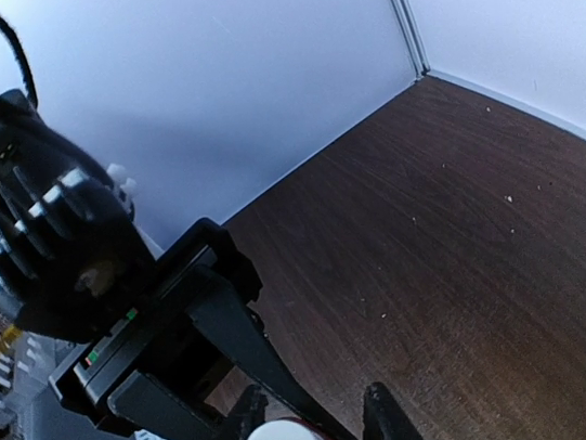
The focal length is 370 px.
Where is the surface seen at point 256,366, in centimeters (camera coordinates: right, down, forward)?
(-1.3, 5.0, 11.8)

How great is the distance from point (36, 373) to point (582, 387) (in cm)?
93.3

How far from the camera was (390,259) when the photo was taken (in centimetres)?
48.5

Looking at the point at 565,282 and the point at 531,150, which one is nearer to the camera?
the point at 565,282

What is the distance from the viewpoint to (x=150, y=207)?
68.3 centimetres

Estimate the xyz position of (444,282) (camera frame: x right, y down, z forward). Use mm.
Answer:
(187, 78, 425)

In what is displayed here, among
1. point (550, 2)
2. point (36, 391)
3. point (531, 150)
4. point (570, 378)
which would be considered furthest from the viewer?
point (36, 391)

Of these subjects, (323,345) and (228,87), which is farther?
(228,87)

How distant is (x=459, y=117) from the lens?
59.3cm

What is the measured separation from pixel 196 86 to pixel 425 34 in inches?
19.27

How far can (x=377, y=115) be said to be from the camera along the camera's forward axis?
70.8cm

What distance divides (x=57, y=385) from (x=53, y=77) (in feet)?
1.867

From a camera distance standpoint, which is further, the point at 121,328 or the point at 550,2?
the point at 550,2

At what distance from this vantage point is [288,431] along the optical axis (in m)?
0.068

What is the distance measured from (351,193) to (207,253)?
0.475 meters

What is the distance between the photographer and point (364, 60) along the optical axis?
71.4cm

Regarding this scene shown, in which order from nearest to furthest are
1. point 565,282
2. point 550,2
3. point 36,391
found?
point 565,282 < point 550,2 < point 36,391

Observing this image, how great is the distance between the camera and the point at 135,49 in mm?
529

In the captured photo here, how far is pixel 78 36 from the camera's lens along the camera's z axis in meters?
0.475

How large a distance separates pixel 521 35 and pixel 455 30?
16.0 cm

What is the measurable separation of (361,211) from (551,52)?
403 mm

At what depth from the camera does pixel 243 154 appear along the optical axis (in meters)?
0.711

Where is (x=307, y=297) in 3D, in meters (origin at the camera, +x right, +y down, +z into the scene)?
(0.019, 0.109, 0.510)
